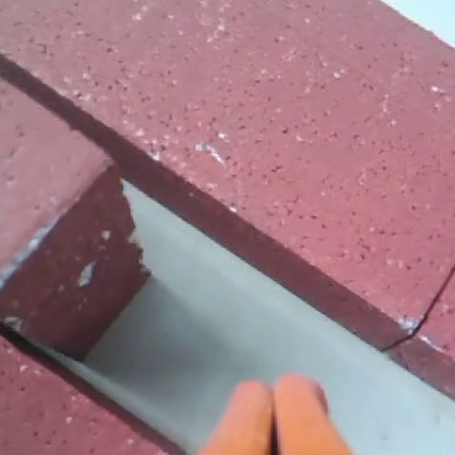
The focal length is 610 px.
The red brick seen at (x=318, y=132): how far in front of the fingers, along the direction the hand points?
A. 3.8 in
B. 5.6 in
B
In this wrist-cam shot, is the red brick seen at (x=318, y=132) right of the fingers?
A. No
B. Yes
B
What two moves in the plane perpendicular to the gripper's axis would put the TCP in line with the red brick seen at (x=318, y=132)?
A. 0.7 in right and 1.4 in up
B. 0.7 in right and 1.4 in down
A
